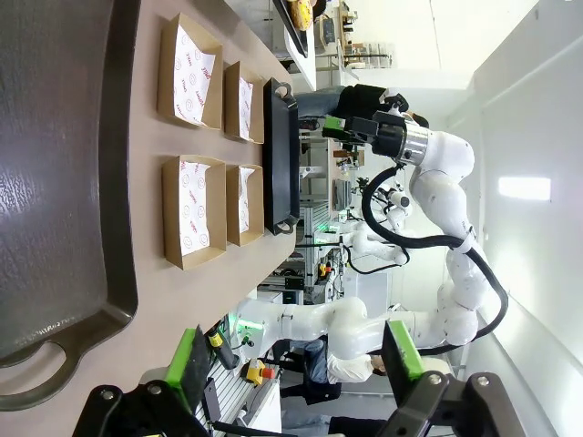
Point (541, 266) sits 2.20 m from the camera.
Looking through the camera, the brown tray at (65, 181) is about 0.24 m away.
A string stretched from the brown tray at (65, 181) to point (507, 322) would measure 3.63 m.
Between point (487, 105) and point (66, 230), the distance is 4.09 m.
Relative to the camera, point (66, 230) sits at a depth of 0.24 m.
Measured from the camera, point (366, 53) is 4.24 m away.
